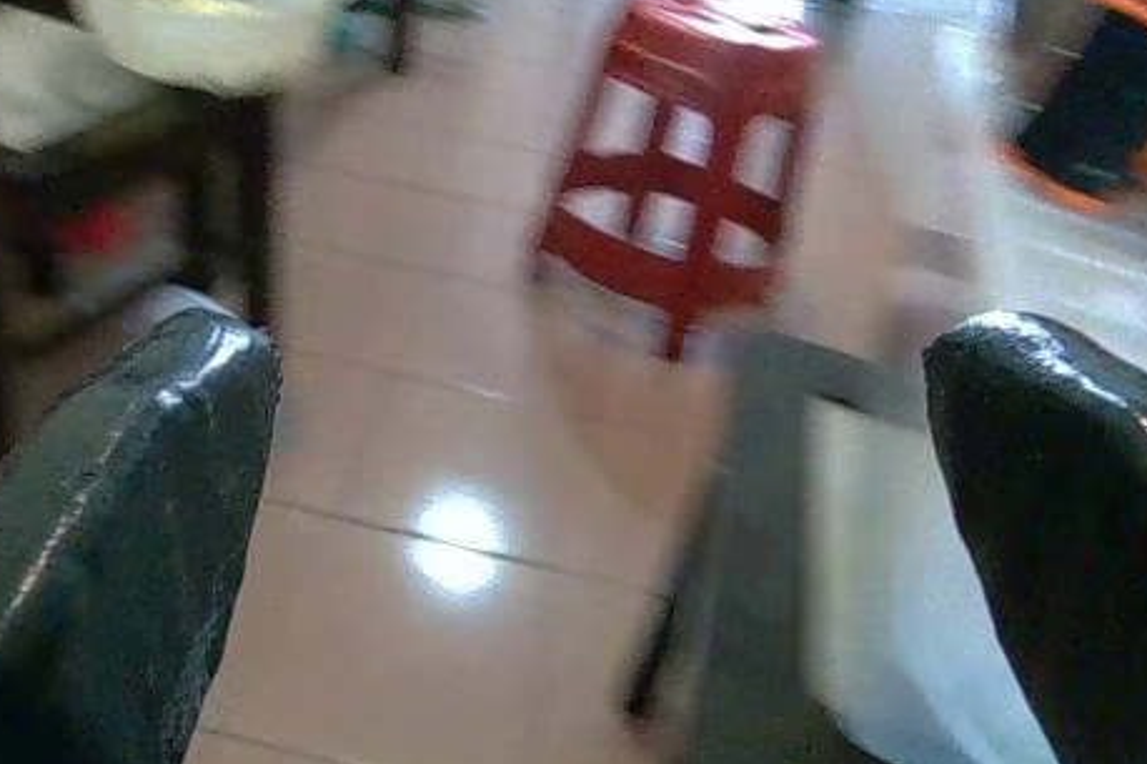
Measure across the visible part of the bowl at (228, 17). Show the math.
Real size ~ 24.8 cm
Endpoints: (69, 0), (330, 28)
Apparent size = sqrt((330 - 69)**2 + (28 - 0)**2) = 262 px
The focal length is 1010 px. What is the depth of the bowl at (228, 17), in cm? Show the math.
Distance = focal length * real size / apparent size = 1010 * 24.8 / 262 = 95.6 cm
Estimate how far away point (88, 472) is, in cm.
6.7
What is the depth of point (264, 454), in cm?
9.7
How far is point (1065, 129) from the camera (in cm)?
44.3
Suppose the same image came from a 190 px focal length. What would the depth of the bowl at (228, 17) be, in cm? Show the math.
Distance = focal length * real size / apparent size = 190 * 24.8 / 262 = 18.0 cm
